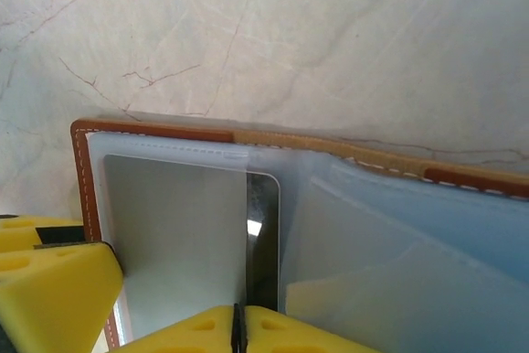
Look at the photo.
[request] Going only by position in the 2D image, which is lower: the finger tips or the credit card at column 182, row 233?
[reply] The finger tips are lower in the 2D image.
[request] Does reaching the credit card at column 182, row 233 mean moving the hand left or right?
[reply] Left.
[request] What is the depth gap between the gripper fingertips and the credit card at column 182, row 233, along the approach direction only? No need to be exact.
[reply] It's 0.02 m.
